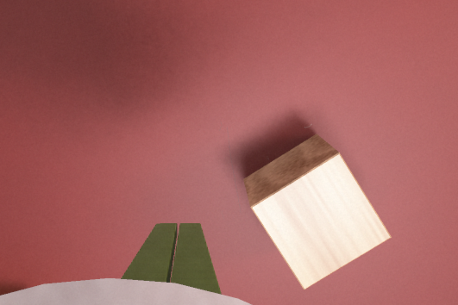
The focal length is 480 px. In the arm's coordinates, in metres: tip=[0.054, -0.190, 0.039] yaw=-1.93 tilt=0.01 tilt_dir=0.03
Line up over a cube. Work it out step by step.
Cube: at (314, 210)
Where the gripper would land: (189, 165)
Offset right in the image ≈ 0.054 m
Offset up in the image ≈ -0.008 m
Image right, in the arm's axes = (cos(yaw), sin(yaw)) = (cos(-1.93), sin(-1.93)) = (-0.352, -0.936)
Image up, in the arm's axes = (-sin(yaw), cos(yaw)) = (0.936, -0.352)
Move = offset right * image right + offset up * image up = 0.054 * (-0.352, -0.936) + (-0.008) * (0.936, -0.352) = (-0.026, -0.048) m
Target = tip + move = (0.054, -0.190) + (-0.026, -0.048) = (0.028, -0.238) m
Length of the move = sqrt((-0.026)^2 + (-0.048)^2) = 0.055 m
Already lined up (within 0.02 m)? 0.055 >= 0.02, so no
